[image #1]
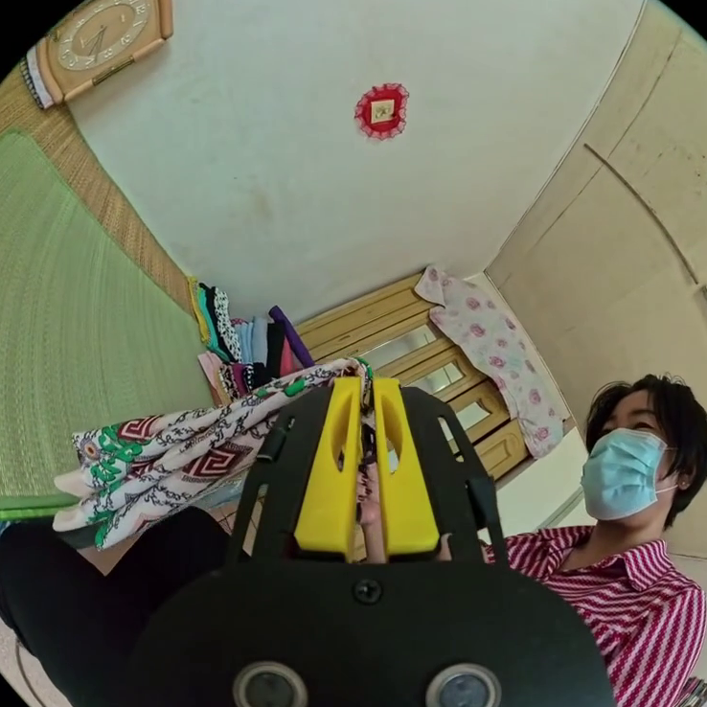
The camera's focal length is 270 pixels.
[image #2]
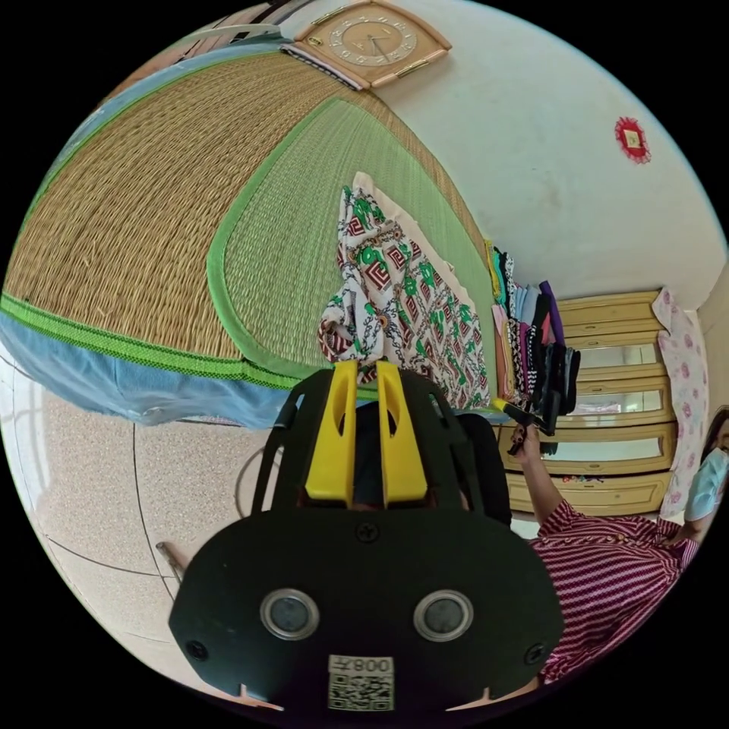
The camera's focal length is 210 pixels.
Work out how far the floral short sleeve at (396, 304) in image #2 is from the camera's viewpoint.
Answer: Estimated at 0.33 meters.
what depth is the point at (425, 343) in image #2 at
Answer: I'd say 0.41 meters.
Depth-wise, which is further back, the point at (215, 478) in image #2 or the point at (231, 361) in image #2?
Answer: The point at (215, 478) in image #2, it's more distant.
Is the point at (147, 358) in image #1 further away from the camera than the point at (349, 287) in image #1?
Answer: No
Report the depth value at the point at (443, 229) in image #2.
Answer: Maybe 0.63 meters.
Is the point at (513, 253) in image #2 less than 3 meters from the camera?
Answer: Yes
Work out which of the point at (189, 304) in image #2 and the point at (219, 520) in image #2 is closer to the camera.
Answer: the point at (189, 304) in image #2
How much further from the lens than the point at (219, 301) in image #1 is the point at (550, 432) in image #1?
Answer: About 0.42 meters.
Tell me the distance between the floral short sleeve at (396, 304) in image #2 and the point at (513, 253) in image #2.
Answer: About 1.60 meters.
